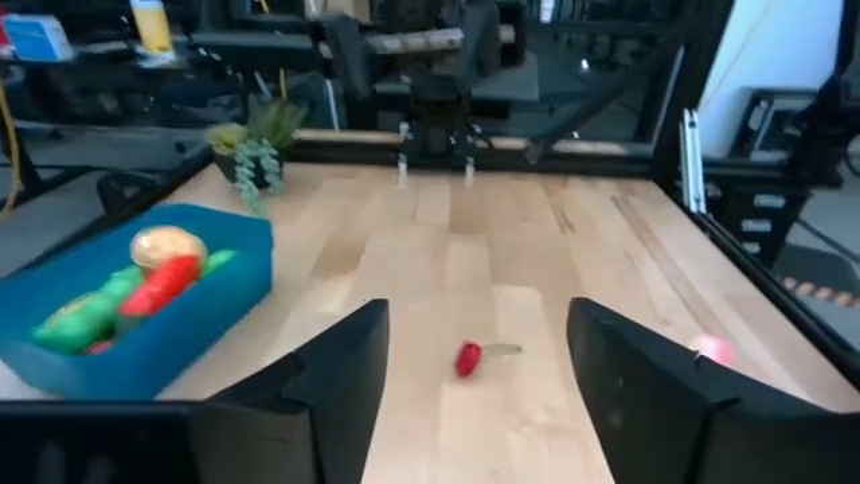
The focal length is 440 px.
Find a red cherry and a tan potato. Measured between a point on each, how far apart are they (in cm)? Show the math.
Red cherry: at (470, 354), depth: about 33.5 cm
Tan potato: at (163, 242), depth: about 35.8 cm
Difference across the image: about 26.7 cm
Depth difference = 35.8 - 33.5 = 2.3 cm
Total distance = sqrt(difference across the image^2 + depth difference^2) = sqrt(26.7^2 + 2.3^2) = 26.8 cm
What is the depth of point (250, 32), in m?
1.003
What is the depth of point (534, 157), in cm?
69.1
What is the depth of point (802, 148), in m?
0.693
